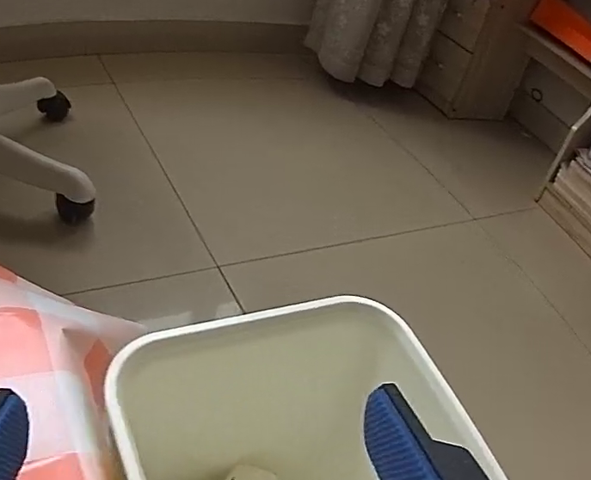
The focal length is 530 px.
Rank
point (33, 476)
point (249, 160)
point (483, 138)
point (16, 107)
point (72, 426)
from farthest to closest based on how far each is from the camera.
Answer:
point (483, 138) → point (249, 160) → point (16, 107) → point (72, 426) → point (33, 476)

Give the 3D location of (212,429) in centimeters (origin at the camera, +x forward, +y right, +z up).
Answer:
(39.0, -6.2, -14.7)

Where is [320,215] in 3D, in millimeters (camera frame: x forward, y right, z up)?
(931, 44, 43)

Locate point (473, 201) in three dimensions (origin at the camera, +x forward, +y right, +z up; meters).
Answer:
(1.135, 0.399, 0.086)

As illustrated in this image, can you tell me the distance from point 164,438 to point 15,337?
0.464 feet

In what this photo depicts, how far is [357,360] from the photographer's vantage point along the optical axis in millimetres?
407

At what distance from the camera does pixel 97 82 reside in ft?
3.570

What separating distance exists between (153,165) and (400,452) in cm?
86.6

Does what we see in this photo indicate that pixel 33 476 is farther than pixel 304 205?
No

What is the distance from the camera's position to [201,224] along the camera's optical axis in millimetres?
821

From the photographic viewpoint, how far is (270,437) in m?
0.430

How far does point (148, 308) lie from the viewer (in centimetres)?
66.8

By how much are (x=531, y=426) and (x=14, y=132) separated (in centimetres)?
101.0

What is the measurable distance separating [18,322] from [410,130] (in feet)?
3.821

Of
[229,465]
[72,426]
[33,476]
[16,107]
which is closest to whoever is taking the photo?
[33,476]

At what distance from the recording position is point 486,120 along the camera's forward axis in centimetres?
155.1

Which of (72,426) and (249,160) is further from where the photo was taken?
(249,160)

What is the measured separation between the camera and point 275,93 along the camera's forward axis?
1.255 metres

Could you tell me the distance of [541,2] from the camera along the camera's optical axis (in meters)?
1.296

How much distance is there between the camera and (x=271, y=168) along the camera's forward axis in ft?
3.275

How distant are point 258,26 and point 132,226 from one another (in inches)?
33.09

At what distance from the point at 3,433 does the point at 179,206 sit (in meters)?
0.768
